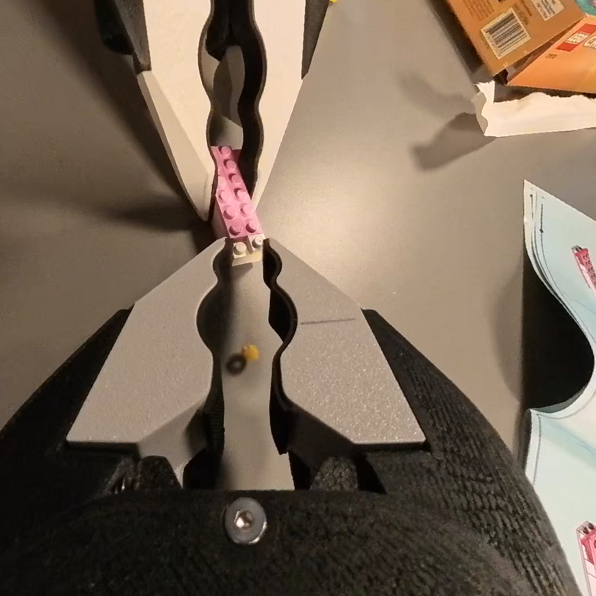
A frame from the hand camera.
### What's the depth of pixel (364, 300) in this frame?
approximately 18.9 cm

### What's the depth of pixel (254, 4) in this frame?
approximately 12.6 cm

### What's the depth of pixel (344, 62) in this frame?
approximately 24.7 cm

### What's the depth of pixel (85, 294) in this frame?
approximately 13.2 cm

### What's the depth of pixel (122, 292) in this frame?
approximately 13.8 cm

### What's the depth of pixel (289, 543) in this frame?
approximately 5.0 cm

